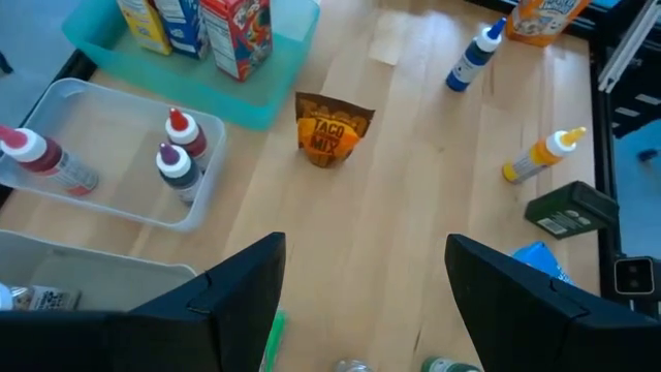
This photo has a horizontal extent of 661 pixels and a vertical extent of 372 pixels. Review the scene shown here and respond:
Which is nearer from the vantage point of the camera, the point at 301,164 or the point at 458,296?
the point at 458,296

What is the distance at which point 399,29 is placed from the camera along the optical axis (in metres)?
0.535

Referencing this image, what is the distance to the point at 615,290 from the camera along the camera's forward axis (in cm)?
41.5

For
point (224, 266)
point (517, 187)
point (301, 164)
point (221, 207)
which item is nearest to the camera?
point (224, 266)

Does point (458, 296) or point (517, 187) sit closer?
point (458, 296)

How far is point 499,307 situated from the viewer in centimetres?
7.7

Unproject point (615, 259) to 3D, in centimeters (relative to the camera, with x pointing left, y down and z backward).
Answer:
(-36.7, 9.2, -43.1)

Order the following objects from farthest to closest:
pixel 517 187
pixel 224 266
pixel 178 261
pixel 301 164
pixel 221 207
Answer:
pixel 517 187, pixel 301 164, pixel 221 207, pixel 178 261, pixel 224 266

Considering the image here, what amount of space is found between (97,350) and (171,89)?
43.2 centimetres

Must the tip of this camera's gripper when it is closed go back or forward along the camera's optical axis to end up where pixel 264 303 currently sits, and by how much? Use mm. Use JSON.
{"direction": "back", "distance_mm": 24}

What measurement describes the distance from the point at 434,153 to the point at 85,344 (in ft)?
1.519

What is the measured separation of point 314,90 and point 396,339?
0.337 metres

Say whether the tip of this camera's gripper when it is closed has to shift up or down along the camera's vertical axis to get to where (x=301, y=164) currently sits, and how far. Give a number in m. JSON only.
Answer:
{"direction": "up", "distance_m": 0.050}

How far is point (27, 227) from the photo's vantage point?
0.354 m

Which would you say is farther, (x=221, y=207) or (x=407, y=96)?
(x=407, y=96)

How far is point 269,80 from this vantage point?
46.4 cm

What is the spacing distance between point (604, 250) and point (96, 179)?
2.130 feet

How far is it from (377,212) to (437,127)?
0.161 m

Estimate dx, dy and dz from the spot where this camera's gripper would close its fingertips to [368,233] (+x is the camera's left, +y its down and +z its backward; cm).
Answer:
(-3.2, 3.4, -30.0)

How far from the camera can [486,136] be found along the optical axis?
1.595ft

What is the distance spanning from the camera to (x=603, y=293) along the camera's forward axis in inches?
16.81

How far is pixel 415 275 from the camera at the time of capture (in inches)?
15.75

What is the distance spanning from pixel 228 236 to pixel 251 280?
0.326 meters

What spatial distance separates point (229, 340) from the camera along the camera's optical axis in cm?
6.6

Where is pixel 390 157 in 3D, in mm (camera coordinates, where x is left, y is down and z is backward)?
(-77, -43, -451)

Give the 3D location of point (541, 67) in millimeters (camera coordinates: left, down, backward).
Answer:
(-348, -203, -554)

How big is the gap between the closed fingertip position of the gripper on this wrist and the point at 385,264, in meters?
0.303
